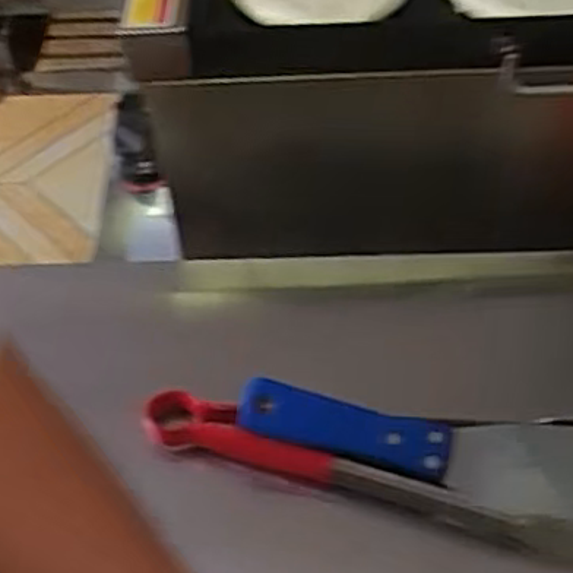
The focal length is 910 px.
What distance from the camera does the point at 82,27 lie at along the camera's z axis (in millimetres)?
760

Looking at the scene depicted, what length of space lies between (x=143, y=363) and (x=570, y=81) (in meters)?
0.41

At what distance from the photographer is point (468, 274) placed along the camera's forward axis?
70.7cm

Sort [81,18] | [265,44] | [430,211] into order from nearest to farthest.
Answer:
[265,44]
[430,211]
[81,18]

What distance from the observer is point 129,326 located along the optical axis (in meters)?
0.75

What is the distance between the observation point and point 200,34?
1.858ft

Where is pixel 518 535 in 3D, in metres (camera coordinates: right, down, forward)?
(0.125, 0.135, 0.501)

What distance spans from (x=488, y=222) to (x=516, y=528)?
0.27 metres

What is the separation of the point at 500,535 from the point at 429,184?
26.3 cm

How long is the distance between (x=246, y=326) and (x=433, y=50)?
0.29 m

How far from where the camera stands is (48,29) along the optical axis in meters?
0.77

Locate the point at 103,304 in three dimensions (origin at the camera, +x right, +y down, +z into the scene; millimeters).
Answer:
(-149, 15, 730)

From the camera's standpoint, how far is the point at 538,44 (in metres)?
0.58

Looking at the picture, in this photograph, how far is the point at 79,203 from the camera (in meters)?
1.71

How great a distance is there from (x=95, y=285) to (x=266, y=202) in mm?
146

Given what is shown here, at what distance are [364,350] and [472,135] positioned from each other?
222 millimetres

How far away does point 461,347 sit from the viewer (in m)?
0.76

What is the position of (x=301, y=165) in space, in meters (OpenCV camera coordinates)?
(0.010, -0.086, 0.652)

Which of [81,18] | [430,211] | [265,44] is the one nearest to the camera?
[265,44]

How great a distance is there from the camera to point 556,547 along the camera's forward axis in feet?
1.65

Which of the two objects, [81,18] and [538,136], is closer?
[538,136]
